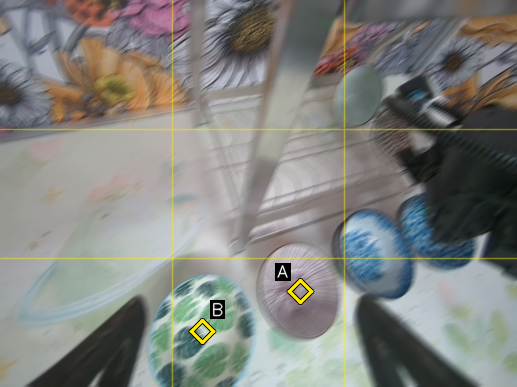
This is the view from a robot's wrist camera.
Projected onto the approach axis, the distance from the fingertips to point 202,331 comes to 124mm.
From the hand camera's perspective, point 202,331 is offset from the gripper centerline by 214mm down.
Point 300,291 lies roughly 273mm from the fingertips.
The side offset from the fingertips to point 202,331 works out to 68mm left.
